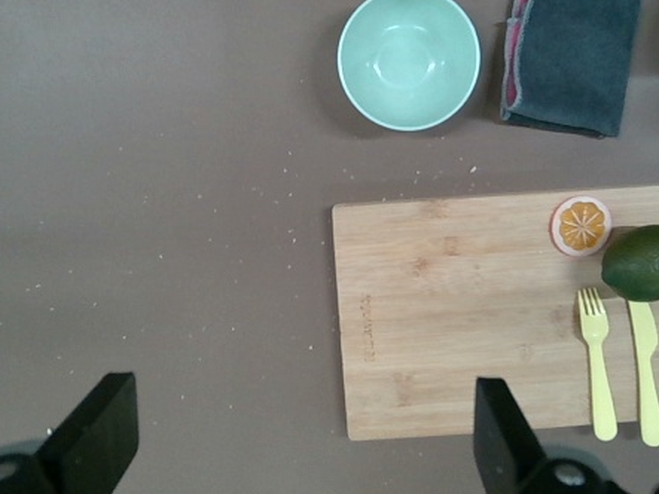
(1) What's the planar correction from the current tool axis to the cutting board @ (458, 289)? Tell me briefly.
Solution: You'd move 12.0 cm to the right and 8.8 cm down.
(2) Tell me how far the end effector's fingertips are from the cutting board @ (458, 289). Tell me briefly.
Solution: Distance is 40.7 cm.
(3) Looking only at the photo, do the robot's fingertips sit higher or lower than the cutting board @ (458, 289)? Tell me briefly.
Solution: In the photo, the robot's fingertips appear lower than the cutting board @ (458, 289).
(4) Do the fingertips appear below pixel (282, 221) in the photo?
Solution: Yes.
